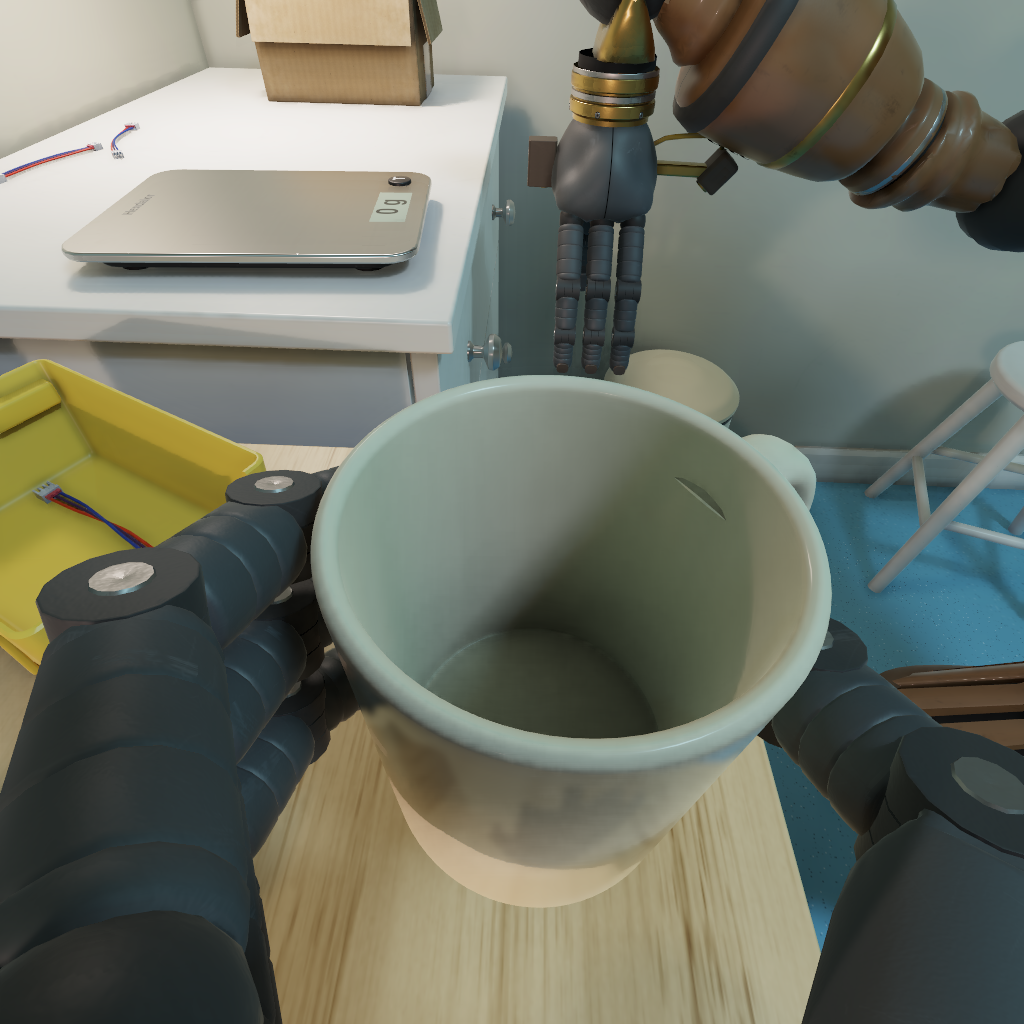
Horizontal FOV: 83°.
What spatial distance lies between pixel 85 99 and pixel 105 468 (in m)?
0.622

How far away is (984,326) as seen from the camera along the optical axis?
45.43 inches

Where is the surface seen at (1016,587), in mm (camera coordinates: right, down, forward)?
(1062, 159, 1221)

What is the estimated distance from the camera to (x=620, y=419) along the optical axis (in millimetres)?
120

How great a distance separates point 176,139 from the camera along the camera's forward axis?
59.2 centimetres

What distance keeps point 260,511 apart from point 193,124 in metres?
0.753

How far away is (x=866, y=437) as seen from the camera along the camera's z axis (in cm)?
135.8

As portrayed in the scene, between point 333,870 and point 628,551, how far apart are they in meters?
0.141

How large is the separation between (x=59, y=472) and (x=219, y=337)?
113 millimetres

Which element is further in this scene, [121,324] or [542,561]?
[121,324]

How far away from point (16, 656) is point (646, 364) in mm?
1028

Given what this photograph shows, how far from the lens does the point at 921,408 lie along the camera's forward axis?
4.251 feet

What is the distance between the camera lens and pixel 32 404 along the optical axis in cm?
27.8

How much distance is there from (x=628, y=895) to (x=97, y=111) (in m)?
0.924

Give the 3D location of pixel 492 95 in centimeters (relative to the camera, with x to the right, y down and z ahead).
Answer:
(-2.6, -55.2, 76.9)

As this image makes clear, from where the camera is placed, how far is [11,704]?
0.725 feet

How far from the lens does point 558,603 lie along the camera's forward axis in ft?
0.556

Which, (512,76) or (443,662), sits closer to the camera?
(443,662)

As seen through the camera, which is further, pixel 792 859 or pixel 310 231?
pixel 310 231

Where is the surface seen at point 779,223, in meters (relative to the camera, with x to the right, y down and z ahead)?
(0.476, -0.513, 1.032)

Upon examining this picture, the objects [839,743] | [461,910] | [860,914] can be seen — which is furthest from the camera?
[461,910]

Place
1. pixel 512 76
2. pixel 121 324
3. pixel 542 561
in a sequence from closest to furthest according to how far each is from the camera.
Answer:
pixel 542 561 → pixel 121 324 → pixel 512 76

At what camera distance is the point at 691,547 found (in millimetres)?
126
